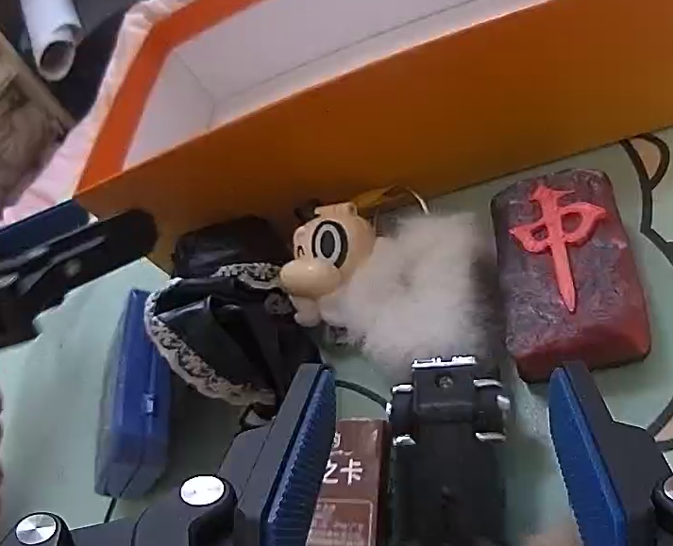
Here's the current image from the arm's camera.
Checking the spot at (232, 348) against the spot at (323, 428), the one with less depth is the spot at (323, 428).
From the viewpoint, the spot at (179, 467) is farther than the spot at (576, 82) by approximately 0.046 meters.
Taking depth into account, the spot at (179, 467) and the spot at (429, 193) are 0.141 meters apart.
